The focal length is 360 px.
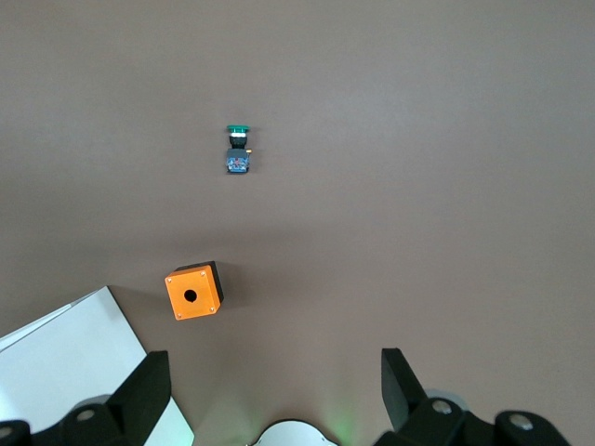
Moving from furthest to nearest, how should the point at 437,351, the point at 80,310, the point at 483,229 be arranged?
1. the point at 437,351
2. the point at 483,229
3. the point at 80,310

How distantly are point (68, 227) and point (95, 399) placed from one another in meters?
0.31

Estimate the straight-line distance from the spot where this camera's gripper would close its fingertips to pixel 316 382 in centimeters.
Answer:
59.1

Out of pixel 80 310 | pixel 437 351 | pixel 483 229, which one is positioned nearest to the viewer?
pixel 80 310

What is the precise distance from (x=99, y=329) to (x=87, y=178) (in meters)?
0.27

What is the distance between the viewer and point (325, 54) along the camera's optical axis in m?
0.59

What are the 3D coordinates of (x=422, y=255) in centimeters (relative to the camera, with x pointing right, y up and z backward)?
(22.2, -5.5, -64.9)

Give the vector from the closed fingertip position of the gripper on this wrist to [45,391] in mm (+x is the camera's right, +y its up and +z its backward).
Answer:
(-310, -151, -286)

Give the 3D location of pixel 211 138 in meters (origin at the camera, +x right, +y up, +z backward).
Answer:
(-0.153, 0.148, -0.622)

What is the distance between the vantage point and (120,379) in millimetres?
590

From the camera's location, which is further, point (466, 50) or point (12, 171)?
point (12, 171)

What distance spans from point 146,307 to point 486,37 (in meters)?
0.76

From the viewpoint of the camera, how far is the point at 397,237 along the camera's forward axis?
644 millimetres

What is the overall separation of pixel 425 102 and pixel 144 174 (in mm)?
501

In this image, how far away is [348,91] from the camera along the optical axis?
0.60 metres

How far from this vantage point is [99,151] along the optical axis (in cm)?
63.1

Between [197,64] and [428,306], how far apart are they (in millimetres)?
591

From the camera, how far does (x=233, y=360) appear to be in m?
0.69

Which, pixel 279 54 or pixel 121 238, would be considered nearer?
pixel 279 54

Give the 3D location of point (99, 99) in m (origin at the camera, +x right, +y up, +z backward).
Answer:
(-0.345, 0.215, -0.615)

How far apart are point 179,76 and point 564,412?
0.95 m

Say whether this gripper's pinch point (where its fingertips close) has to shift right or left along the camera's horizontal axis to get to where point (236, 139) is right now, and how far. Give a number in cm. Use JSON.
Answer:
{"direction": "left", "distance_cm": 9.4}

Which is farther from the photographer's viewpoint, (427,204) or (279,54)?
(427,204)

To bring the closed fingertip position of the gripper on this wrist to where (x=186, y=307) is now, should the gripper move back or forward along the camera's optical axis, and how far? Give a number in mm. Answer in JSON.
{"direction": "forward", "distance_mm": 446}

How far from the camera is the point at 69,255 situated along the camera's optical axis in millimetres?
665

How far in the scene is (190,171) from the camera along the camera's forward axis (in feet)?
2.08

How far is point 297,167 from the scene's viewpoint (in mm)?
627
